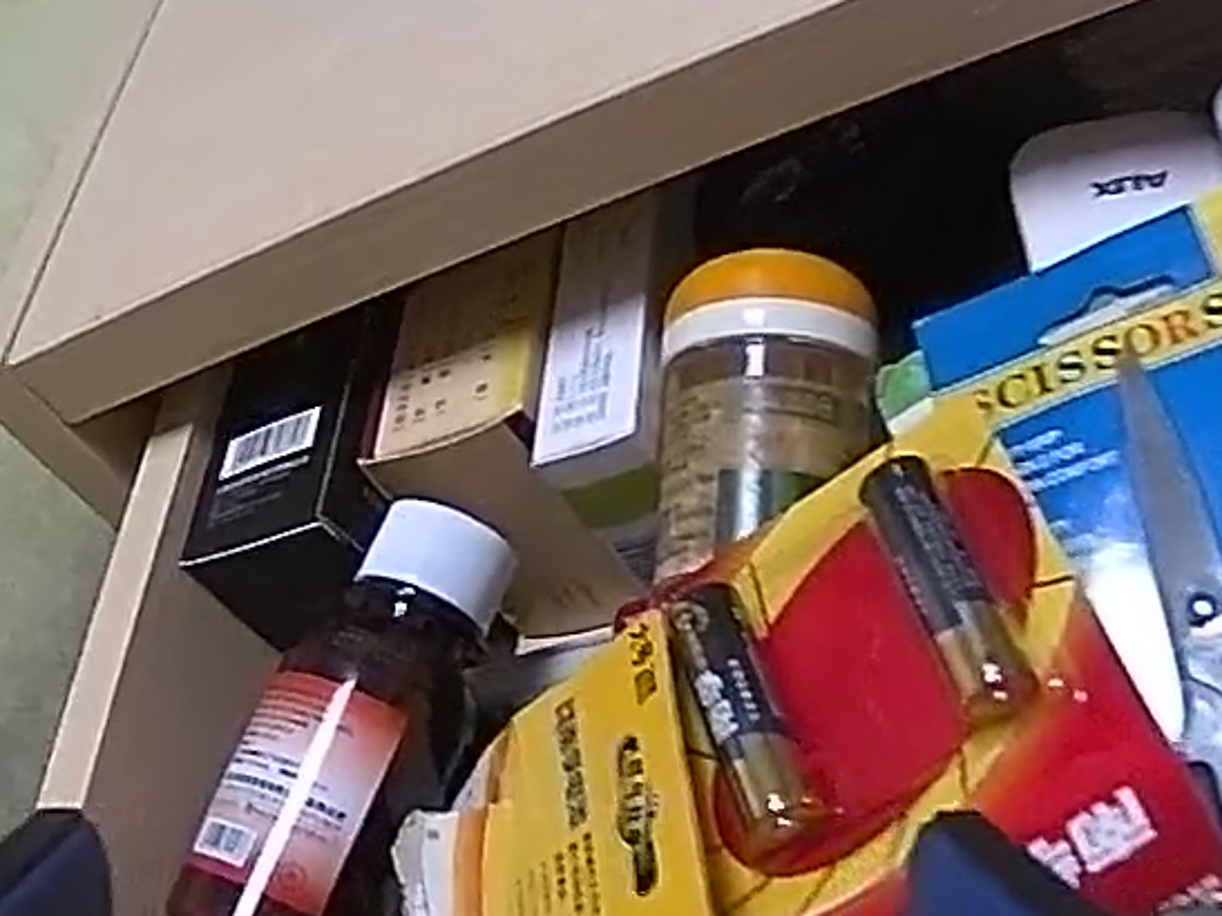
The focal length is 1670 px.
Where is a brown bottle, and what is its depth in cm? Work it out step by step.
Location: (289, 874)
Endpoints: (261, 695), (438, 770)
Span in the image = √((438 - 261)² + (770 - 695)²) = 192 px
True span ≈ 3.8 cm
Depth = focal length × true span / span in the image = 1670 × 3.8 / 192 = 33.1 cm
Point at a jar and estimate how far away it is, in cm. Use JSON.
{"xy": [771, 340], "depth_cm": 31.8}
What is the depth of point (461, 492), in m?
0.366
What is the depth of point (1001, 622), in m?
0.256
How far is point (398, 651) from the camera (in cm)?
32.8
